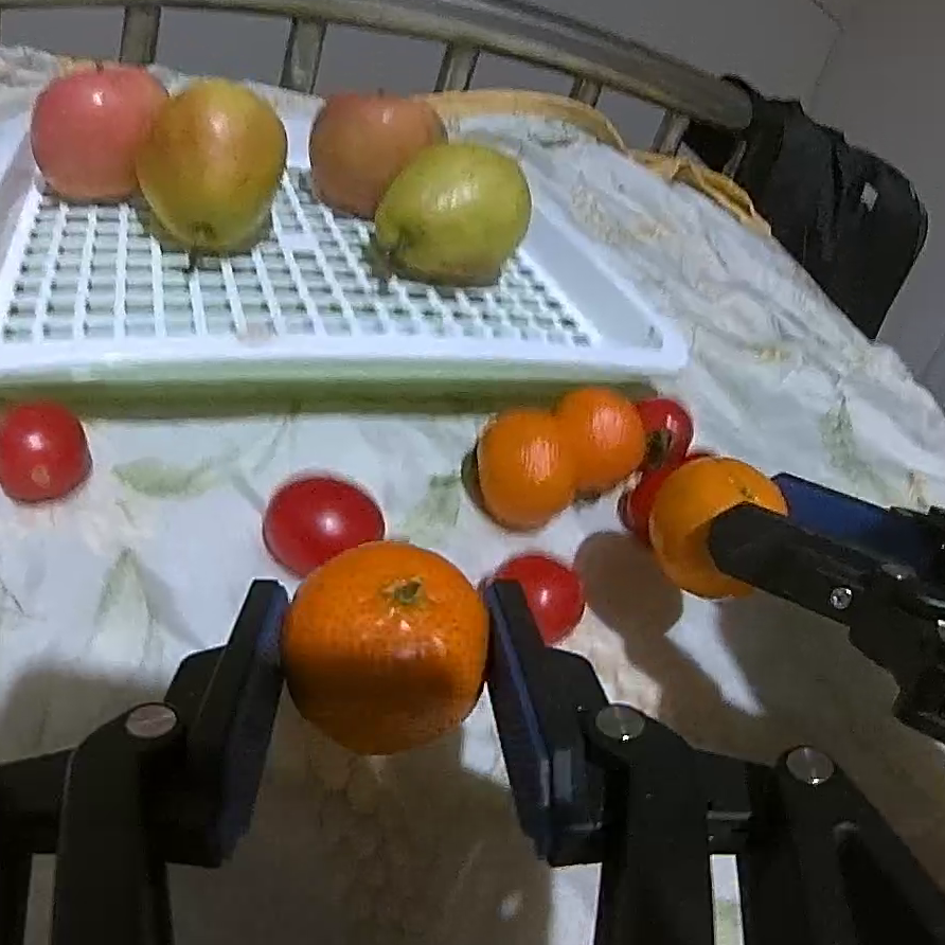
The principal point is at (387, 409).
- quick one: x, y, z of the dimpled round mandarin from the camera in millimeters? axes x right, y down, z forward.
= (1, 36, 99)
